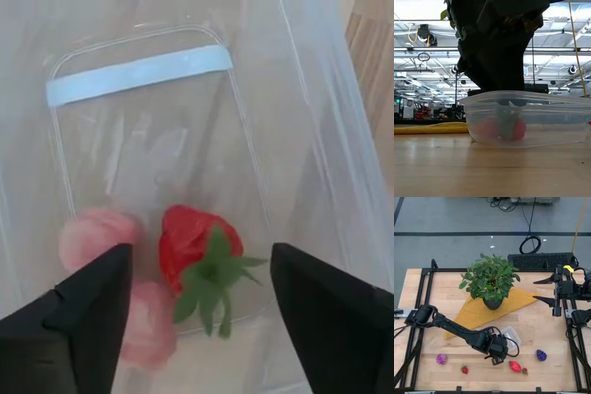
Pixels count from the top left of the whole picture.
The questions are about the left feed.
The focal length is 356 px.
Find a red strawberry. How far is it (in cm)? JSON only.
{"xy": [194, 254], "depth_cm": 13.3}
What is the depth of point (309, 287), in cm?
8.2
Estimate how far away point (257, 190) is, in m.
0.152
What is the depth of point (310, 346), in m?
0.083
